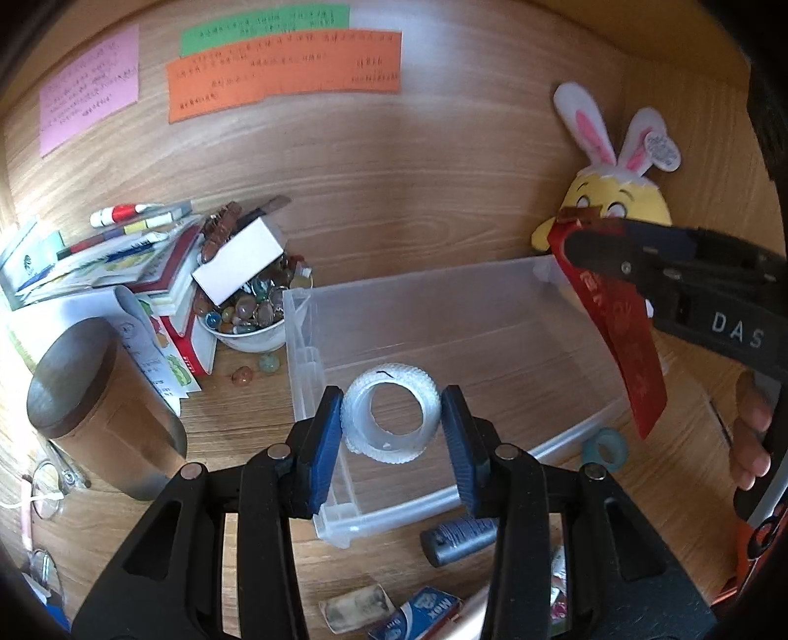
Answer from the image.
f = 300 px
The distance from the camera to the white tape roll is 109 mm.
From the image, the width of the white tape roll is estimated at 36 mm.
